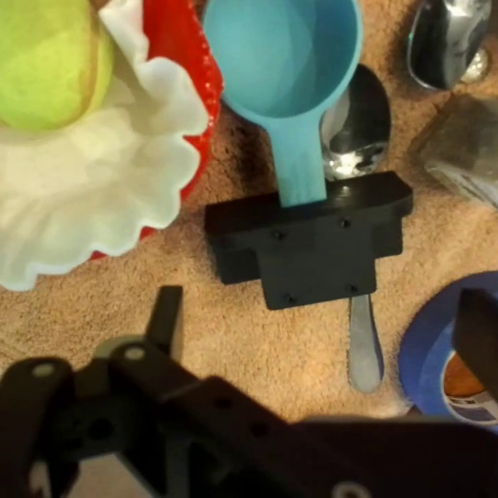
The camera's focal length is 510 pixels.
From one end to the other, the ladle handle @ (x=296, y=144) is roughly 4.0 centimetres.
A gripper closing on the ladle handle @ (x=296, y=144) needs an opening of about 2.2 centimetres.
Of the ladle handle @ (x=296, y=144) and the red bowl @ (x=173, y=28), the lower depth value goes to the red bowl.
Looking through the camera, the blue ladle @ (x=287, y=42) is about 23.4 centimetres away.
